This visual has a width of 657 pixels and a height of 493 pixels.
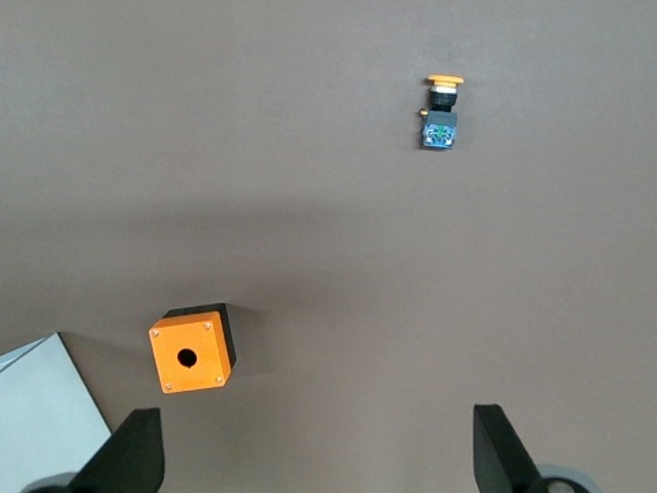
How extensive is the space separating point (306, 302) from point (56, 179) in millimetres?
325

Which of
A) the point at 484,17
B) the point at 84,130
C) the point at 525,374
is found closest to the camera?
the point at 484,17

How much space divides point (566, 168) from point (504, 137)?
0.267 ft

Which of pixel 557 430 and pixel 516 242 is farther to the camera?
pixel 557 430

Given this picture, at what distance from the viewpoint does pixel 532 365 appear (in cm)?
64.7

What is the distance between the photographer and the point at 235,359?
2.177 ft

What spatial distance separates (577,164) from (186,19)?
18.47 inches

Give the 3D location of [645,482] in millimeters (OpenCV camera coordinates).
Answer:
(412, 308, 677)

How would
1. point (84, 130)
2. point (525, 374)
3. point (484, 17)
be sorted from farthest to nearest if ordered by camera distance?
point (525, 374)
point (84, 130)
point (484, 17)

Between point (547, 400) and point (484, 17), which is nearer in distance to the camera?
point (484, 17)

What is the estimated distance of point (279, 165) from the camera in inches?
23.94

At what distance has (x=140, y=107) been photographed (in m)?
0.601

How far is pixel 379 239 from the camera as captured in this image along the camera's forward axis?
0.621 meters

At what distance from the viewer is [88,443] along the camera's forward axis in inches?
25.35

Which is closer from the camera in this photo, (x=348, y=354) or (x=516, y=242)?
(x=516, y=242)

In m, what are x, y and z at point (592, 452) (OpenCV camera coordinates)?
(0.338, 0.265, 0.670)

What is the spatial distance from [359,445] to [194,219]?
1.156 ft

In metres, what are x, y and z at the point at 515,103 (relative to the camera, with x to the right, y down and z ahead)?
(0.210, -0.161, 0.578)

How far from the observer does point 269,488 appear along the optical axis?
0.703 meters

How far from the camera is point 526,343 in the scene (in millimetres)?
641

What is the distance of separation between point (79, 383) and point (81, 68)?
37.5 centimetres

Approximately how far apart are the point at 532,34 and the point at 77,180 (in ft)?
1.782

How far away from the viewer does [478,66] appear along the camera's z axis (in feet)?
1.875
